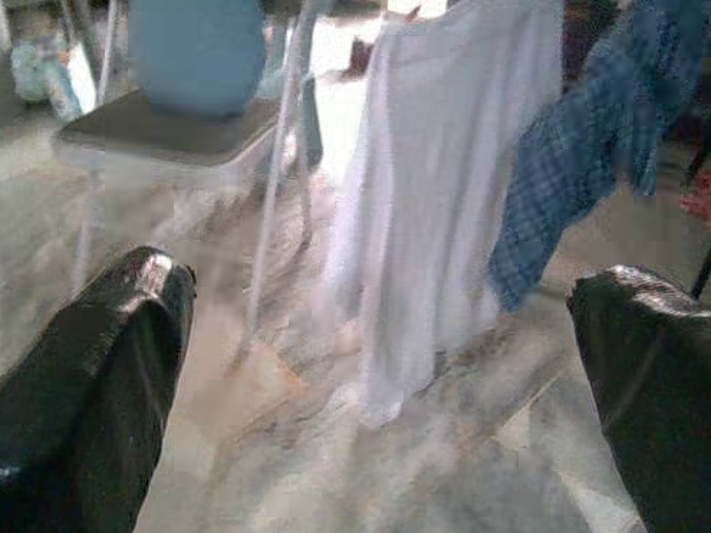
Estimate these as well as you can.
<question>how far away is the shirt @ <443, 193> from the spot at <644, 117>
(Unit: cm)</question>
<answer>Roughly 26.6 centimeters in a straight line.</answer>
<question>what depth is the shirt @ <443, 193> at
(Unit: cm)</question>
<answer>The camera is 82.2 centimeters from the shirt @ <443, 193>.</answer>
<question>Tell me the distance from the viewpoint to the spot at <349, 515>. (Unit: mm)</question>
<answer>It's roughly 882 millimeters from the lens.</answer>
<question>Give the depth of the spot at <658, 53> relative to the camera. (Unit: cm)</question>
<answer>It's about 64.8 centimeters away.</answer>
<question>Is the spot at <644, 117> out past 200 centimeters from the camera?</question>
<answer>no</answer>
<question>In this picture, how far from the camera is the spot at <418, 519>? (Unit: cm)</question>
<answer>It's about 88.3 centimeters away.</answer>
